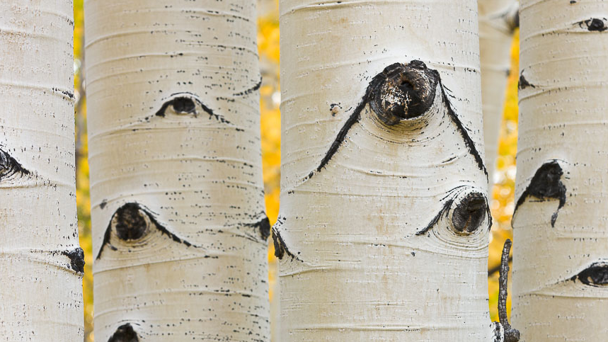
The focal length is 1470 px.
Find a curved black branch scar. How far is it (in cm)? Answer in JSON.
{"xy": [403, 105], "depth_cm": 166.2}
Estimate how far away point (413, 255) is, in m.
1.66
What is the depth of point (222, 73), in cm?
219.5
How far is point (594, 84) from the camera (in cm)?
193.6
